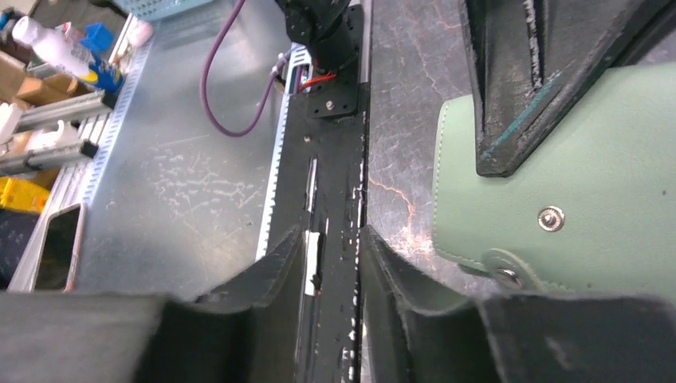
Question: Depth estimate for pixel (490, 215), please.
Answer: 5.3 in.

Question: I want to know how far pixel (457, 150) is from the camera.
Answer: 5.7 in.

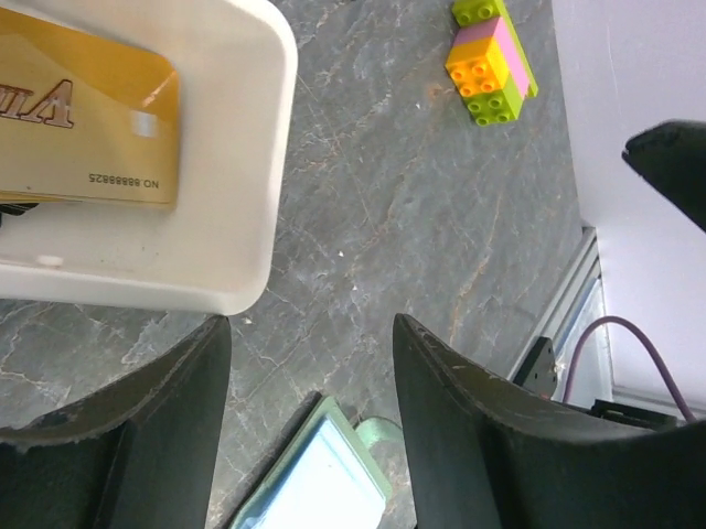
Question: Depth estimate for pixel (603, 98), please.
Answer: 21.3 in.

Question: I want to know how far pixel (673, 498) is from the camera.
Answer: 1.6 in.

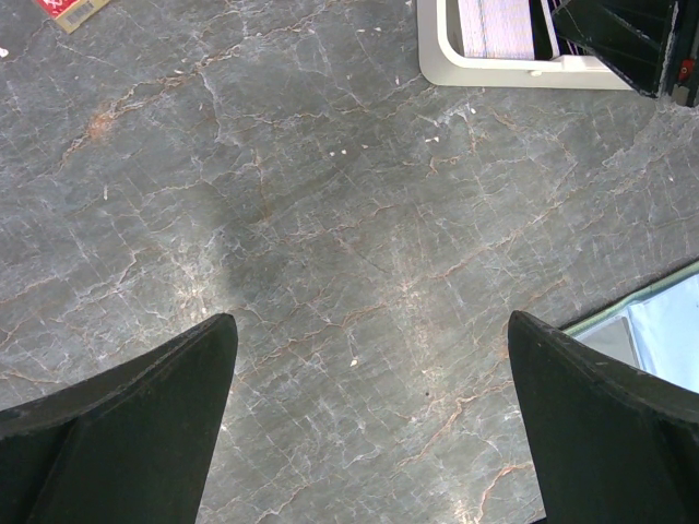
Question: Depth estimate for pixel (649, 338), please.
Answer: 13.3 in.

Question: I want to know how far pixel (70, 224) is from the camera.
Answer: 10.5 in.

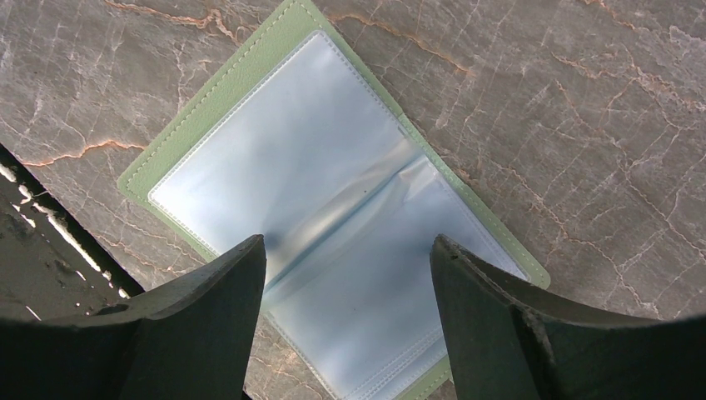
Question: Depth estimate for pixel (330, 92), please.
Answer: 6.0 in.

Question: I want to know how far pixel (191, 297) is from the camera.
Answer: 3.3 in.

